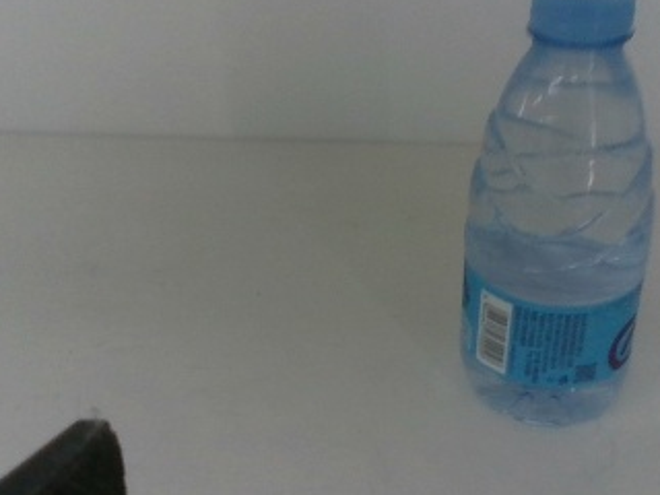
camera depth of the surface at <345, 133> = 0.567 m
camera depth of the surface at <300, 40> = 0.535 m
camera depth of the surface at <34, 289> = 0.441 m
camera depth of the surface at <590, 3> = 0.268 m
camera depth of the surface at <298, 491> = 0.336 m
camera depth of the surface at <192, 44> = 0.544 m
